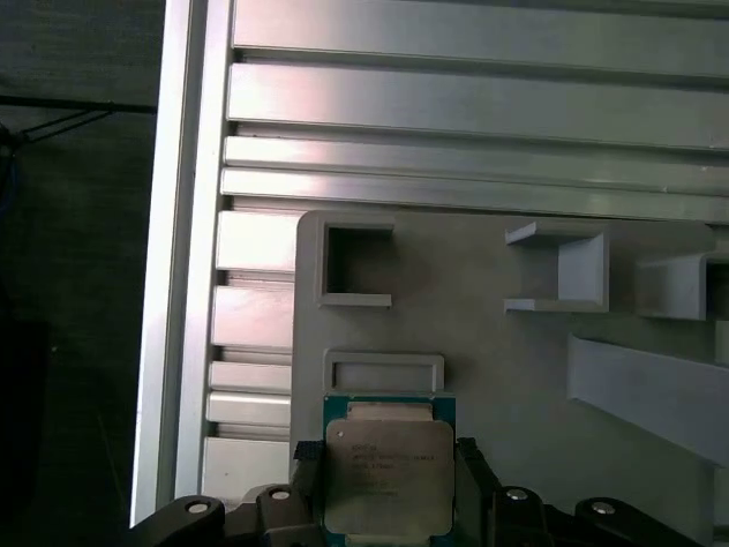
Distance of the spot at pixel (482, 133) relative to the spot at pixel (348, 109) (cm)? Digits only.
7.3
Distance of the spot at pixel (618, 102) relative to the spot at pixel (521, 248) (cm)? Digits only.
9.8
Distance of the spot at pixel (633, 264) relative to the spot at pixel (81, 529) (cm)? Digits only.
131.5
